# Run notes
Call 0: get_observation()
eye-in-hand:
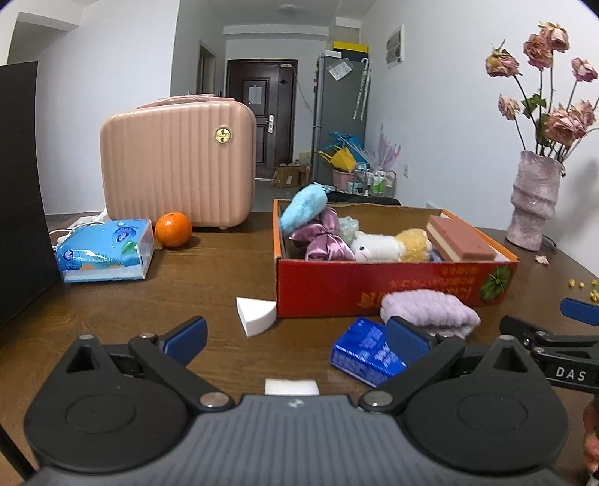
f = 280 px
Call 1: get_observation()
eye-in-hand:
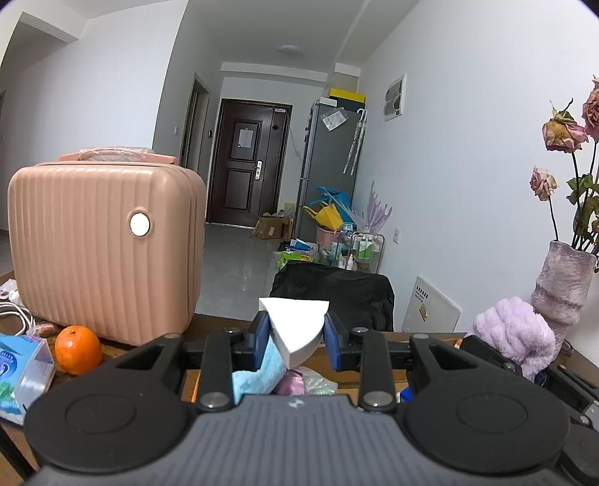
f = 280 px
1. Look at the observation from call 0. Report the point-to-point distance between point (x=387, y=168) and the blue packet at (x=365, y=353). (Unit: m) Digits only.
2.242
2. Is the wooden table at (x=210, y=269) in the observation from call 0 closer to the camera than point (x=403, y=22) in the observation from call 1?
Yes.
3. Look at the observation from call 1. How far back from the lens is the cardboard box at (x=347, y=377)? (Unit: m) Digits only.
0.324
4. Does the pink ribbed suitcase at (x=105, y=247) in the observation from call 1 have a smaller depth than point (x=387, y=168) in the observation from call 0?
Yes.
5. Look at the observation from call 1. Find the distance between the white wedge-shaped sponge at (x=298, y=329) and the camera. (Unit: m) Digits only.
0.135
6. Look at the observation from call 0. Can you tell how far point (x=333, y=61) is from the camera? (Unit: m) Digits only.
2.485
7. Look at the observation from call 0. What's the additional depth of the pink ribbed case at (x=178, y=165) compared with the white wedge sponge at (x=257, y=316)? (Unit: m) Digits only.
0.179
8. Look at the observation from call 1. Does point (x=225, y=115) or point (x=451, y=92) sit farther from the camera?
point (x=225, y=115)
